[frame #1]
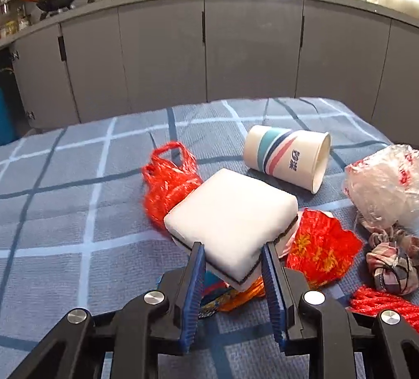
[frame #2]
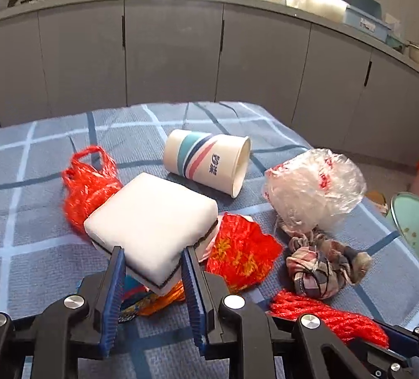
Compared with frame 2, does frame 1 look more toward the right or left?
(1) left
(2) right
(1) left
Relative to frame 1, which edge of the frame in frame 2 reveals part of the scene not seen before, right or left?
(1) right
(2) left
(1) right
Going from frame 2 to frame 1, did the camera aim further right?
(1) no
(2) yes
(1) no
